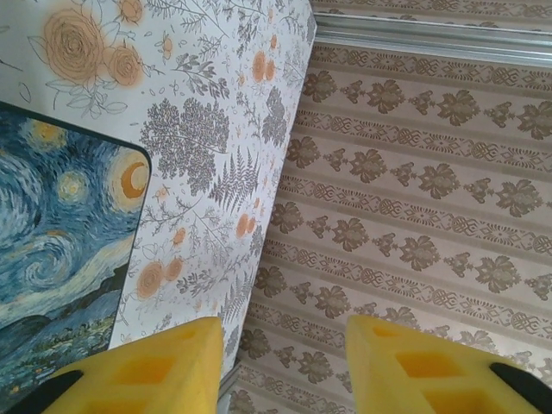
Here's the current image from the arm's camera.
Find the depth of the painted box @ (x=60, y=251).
0.145 metres
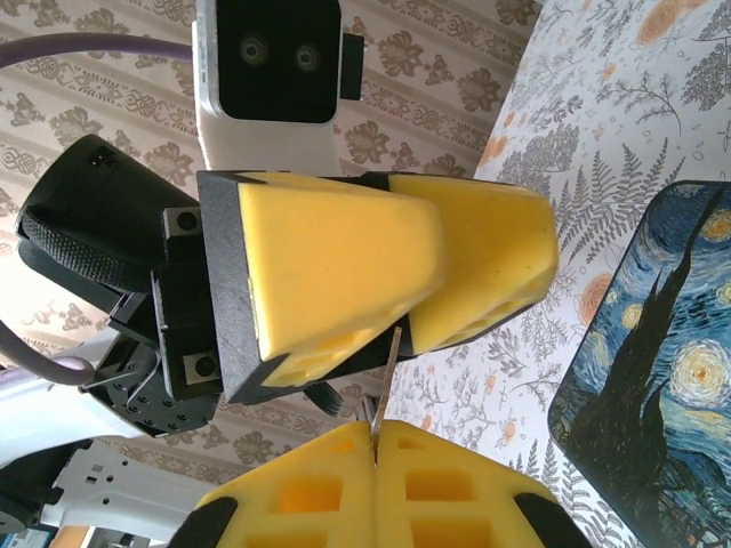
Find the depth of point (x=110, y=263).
0.185 metres
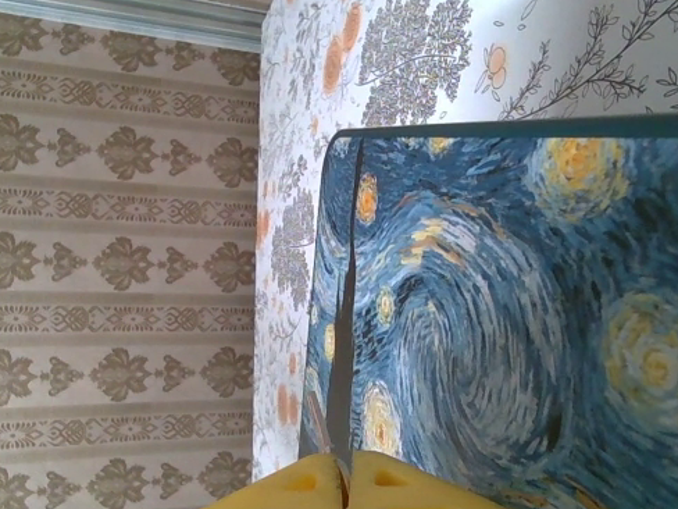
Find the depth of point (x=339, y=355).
0.151 metres
